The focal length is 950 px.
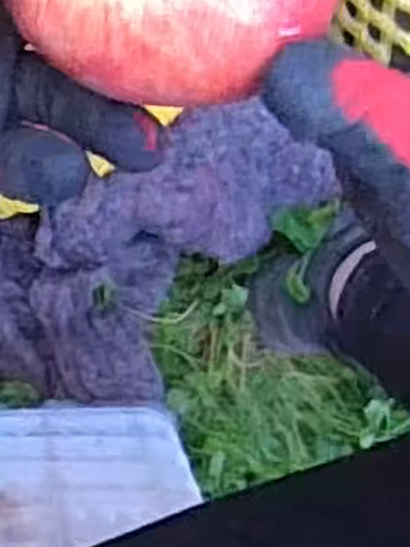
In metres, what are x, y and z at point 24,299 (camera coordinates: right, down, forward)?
(-0.149, 0.022, 0.789)

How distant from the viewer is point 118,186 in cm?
73.4

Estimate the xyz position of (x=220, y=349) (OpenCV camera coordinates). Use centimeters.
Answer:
(1.3, 6.5, 85.5)

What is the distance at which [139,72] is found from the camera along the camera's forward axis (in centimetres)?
23.3

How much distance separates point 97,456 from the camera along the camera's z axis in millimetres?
769

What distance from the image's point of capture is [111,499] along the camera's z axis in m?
0.703

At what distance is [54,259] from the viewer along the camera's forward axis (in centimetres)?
76.1

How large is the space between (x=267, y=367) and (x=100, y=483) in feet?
0.678

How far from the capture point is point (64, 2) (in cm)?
22.3

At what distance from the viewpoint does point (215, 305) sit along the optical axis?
2.747 feet

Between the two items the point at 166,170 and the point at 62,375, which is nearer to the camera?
the point at 166,170

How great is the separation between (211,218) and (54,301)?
0.473 ft

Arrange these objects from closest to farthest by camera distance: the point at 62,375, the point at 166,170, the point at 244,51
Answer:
the point at 244,51 < the point at 166,170 < the point at 62,375

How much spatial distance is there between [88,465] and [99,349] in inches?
3.87

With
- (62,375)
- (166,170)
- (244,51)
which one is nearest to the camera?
(244,51)

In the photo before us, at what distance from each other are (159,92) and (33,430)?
613mm

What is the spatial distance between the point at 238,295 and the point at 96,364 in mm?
132

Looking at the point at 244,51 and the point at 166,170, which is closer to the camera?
the point at 244,51

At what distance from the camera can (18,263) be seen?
31.09 inches

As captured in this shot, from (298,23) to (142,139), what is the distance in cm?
5.9

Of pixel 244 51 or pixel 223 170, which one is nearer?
pixel 244 51

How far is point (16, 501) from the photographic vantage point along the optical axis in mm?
684

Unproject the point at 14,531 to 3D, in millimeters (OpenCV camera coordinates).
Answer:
(-125, 166, 641)
